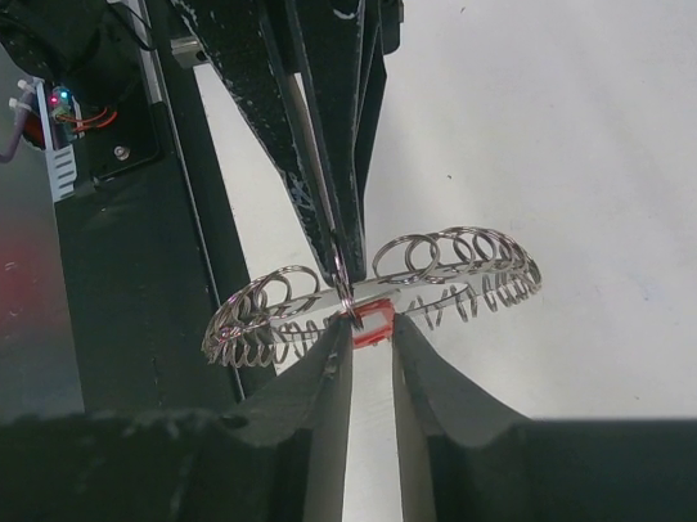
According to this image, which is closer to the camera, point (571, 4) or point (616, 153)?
point (616, 153)

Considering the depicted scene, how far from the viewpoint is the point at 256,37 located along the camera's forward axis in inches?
4.76

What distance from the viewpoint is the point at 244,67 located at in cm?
12.4

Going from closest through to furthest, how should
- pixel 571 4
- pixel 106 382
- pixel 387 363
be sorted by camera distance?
pixel 387 363, pixel 106 382, pixel 571 4

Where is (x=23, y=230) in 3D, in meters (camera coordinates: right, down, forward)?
(-0.308, -0.029, 0.491)

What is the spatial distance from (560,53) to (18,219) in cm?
53.6

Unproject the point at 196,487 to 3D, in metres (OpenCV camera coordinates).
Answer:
(-0.010, 0.014, 0.032)

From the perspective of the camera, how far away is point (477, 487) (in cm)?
4.2

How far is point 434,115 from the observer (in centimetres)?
45.7

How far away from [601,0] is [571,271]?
0.886ft

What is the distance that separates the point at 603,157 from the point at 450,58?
0.168m

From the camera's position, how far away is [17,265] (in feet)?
1.578

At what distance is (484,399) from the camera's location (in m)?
0.086

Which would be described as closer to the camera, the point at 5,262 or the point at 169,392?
the point at 169,392

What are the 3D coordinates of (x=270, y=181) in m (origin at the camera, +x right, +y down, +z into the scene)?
(-0.070, -0.072, 0.463)

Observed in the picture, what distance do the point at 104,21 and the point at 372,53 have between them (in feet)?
1.317

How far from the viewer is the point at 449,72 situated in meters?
0.467

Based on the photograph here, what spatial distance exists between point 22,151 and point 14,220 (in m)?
0.077

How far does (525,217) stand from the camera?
1.363 feet

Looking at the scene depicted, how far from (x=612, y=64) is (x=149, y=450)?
0.517 m

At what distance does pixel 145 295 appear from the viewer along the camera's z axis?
1.470 ft

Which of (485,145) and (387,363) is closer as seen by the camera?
(387,363)

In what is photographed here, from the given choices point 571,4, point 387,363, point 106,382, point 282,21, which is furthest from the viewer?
point 571,4
